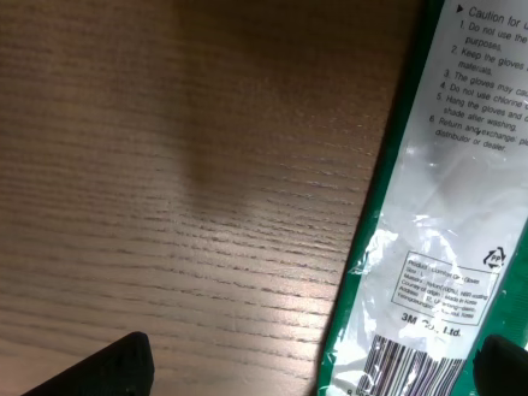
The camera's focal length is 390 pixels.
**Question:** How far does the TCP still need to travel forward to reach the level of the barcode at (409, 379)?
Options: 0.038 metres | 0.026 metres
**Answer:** 0.038 metres

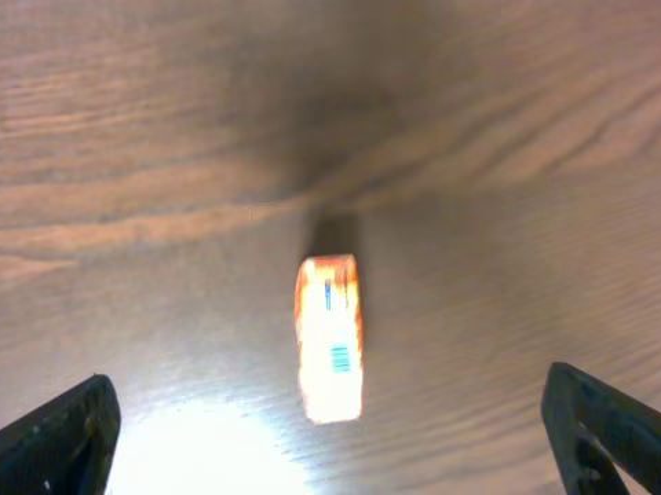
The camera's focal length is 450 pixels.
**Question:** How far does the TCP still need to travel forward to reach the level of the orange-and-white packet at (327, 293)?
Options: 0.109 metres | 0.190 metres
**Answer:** 0.109 metres

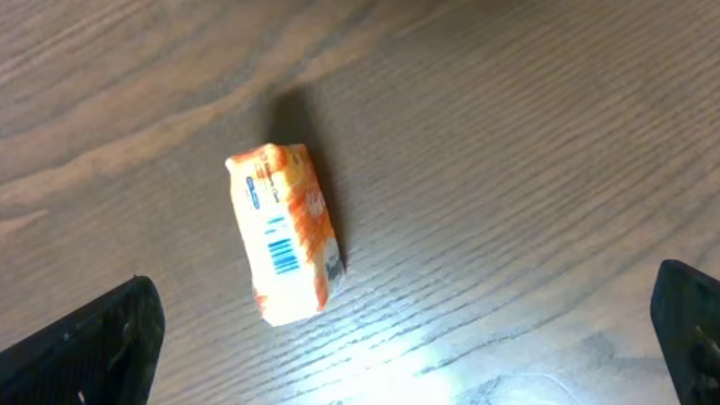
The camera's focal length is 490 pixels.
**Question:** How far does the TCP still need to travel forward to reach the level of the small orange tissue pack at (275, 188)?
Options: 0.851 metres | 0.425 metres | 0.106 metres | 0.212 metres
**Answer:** 0.106 metres

